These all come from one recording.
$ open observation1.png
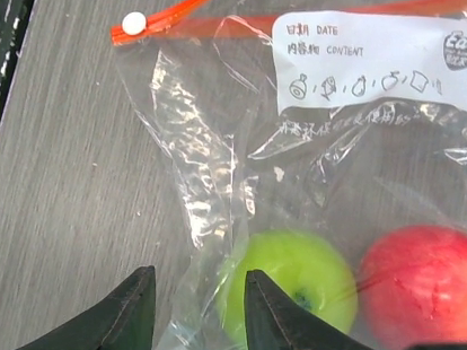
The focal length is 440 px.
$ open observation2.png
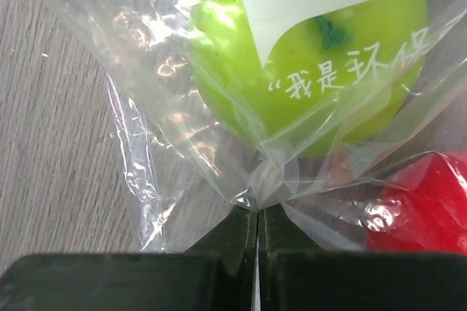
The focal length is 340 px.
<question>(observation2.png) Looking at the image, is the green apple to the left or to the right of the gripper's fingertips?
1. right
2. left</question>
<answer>1</answer>
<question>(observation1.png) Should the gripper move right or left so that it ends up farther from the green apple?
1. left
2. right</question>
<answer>1</answer>
